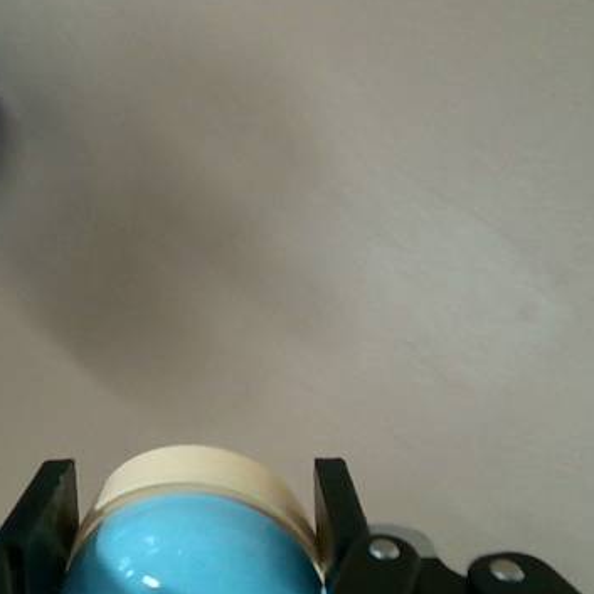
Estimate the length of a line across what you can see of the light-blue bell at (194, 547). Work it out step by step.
Actual size ≈ 5.0 cm
Opposite edges: (74, 547), (317, 547)
Size in the image = 317 − 74 = 243 px
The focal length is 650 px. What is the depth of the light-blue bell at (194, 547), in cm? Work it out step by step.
Depth = focal length × actual size ÷ size in the image = 650 × 5.0 ÷ 243 = 13.4 cm
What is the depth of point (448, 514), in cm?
30.6
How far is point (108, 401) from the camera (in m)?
0.308
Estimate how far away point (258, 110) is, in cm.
28.4
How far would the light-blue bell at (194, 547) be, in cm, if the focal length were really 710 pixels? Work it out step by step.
Depth = focal length × actual size ÷ size in the image = 710 × 5.0 ÷ 243 = 14.6 cm
